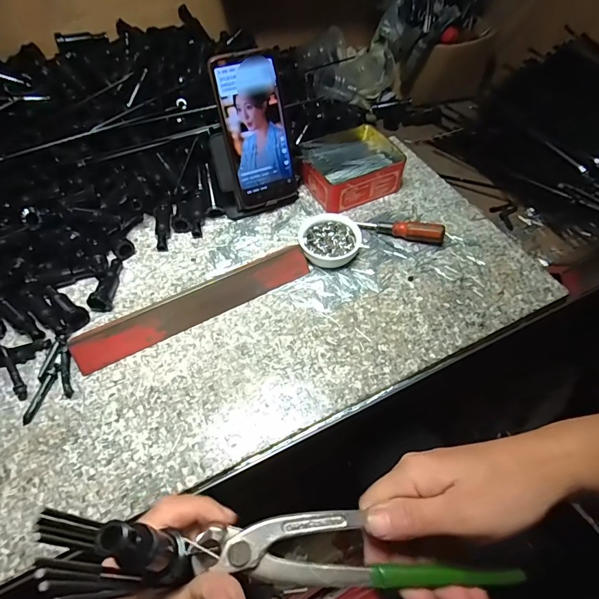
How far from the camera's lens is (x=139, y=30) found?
57.4cm

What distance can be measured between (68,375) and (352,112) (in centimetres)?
58.9

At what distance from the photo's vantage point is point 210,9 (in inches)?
23.69

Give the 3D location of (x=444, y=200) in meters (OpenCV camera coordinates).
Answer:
(0.202, -0.138, 0.548)

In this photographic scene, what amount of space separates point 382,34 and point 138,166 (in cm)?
49.0

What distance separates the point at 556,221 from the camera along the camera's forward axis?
21.72 inches

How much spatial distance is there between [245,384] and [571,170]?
533 mm

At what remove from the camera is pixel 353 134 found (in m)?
0.582

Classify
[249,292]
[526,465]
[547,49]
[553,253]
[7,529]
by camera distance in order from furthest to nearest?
[547,49] → [553,253] → [249,292] → [7,529] → [526,465]

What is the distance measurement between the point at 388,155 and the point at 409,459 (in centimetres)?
44.3

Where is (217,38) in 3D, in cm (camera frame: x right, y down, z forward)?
(-12.9, -41.3, 62.1)

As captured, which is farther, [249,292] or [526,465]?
[249,292]

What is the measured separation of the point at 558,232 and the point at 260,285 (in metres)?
0.423

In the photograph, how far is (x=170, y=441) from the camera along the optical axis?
352 mm

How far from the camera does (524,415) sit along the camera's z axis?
0.816m

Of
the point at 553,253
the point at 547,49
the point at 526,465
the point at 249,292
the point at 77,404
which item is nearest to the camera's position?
the point at 526,465

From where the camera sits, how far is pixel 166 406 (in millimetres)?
372

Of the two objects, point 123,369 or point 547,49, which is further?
point 547,49

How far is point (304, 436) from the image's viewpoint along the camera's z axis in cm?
35.7

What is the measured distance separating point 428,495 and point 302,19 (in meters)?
0.707

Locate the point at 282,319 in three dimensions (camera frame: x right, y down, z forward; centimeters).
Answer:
(-1.8, 2.1, 43.0)

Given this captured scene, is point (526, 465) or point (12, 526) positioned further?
point (12, 526)

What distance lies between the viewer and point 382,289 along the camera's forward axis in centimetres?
45.3
